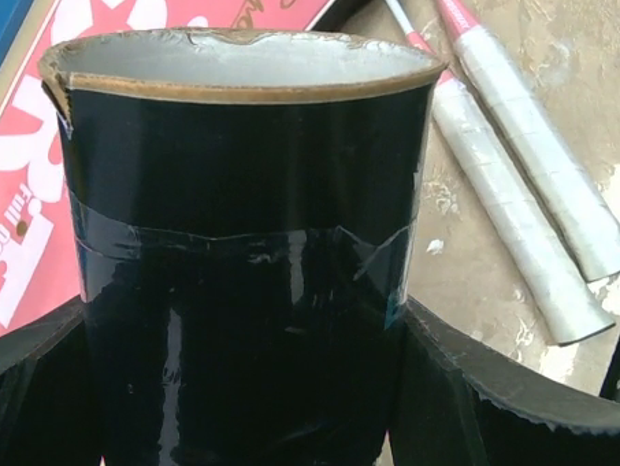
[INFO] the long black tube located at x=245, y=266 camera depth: 80 millimetres
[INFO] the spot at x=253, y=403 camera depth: 90 millimetres
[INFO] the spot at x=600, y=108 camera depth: 323 millimetres
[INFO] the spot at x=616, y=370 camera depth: 297 millimetres
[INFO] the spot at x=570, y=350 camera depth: 305 millimetres
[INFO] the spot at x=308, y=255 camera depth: 83 millimetres
